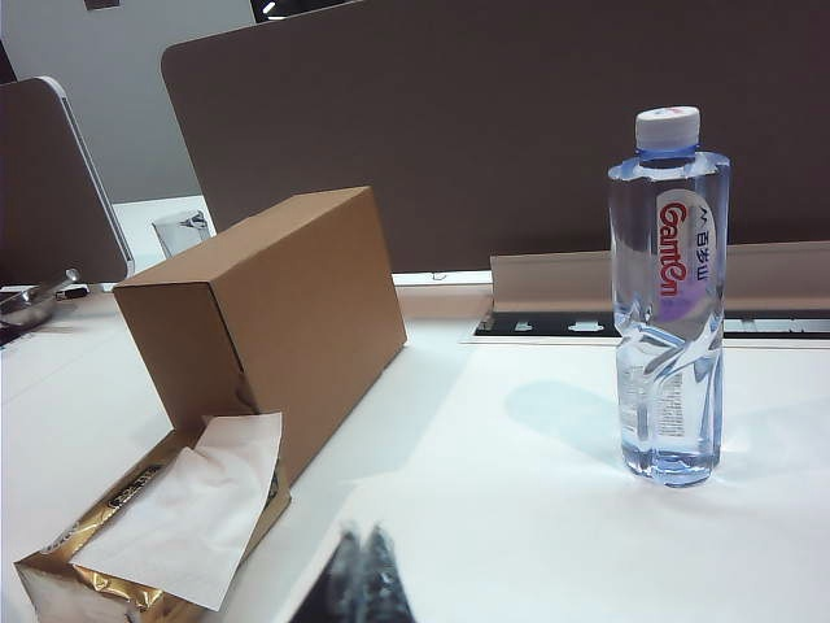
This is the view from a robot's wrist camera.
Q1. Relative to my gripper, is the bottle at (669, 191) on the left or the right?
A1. right

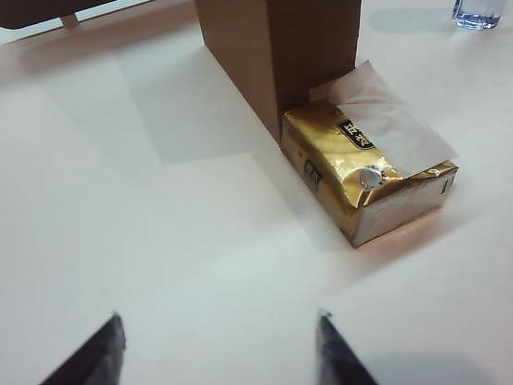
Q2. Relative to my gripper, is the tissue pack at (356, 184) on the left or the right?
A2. right

